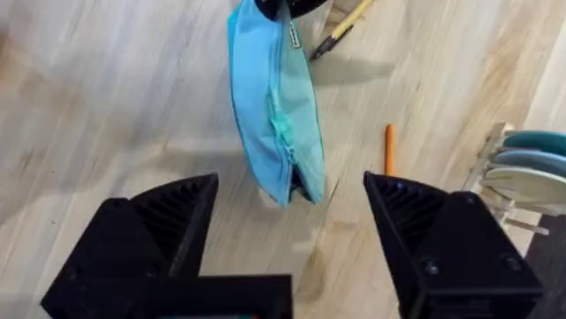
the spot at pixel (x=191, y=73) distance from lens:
369mm.
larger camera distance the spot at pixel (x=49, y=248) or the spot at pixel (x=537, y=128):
The spot at pixel (x=537, y=128).
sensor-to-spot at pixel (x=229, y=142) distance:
383mm.
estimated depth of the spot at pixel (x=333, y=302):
424mm.
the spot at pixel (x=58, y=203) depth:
353mm.
